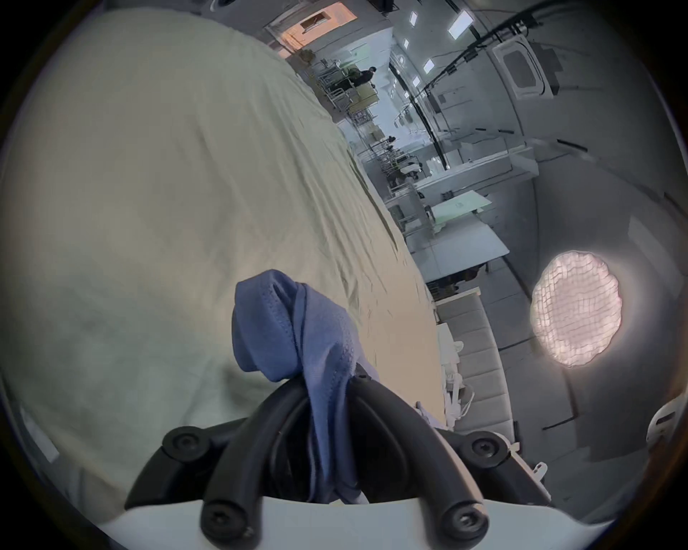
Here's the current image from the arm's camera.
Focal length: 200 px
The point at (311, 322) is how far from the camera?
It's about 9.4 cm away.
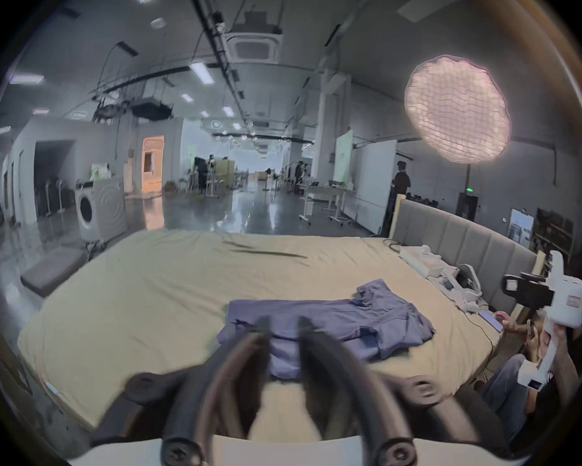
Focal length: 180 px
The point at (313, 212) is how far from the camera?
It's about 450.3 cm away.
